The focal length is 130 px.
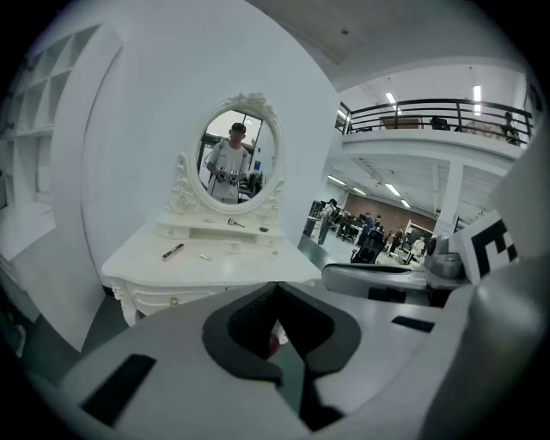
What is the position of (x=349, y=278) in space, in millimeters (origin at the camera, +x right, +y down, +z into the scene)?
(60, 48, 91)

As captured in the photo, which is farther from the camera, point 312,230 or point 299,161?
point 312,230

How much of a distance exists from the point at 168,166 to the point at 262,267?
0.707 m

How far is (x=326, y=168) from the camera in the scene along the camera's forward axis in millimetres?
3967

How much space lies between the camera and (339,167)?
3.988m

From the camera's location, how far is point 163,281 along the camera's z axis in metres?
0.325

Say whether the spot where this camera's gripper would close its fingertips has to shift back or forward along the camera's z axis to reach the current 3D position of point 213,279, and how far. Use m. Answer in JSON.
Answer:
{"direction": "forward", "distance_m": 0.310}

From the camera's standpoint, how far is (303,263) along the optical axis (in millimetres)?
718

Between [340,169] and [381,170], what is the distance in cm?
135.6

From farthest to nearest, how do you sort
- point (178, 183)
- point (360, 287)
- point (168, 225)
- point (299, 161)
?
point (299, 161) > point (178, 183) > point (168, 225) > point (360, 287)

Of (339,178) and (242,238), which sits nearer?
(242,238)

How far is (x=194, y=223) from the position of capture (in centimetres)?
59.8

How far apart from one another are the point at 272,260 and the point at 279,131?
0.740 m

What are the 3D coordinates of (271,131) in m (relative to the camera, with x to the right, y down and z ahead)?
(-0.018, -0.534, 0.693)

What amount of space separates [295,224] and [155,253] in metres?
0.895

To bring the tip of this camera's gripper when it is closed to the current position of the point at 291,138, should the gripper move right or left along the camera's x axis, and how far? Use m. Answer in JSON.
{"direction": "right", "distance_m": 0.100}

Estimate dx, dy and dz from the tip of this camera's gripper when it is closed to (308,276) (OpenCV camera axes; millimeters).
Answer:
(156, 228, 496)

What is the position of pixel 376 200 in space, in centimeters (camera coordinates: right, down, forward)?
(430.3, -80.8, 465.2)

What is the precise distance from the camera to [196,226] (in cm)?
58.3

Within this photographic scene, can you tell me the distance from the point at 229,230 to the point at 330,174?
4520 mm

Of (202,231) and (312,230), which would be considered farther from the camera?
(312,230)

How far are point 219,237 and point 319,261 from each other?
8.481 ft

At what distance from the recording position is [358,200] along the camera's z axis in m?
4.967

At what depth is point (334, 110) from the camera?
831 millimetres

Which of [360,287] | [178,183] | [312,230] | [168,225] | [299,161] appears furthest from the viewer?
[312,230]

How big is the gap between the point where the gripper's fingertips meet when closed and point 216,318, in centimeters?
6.8

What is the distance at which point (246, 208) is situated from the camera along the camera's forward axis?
2.536 ft
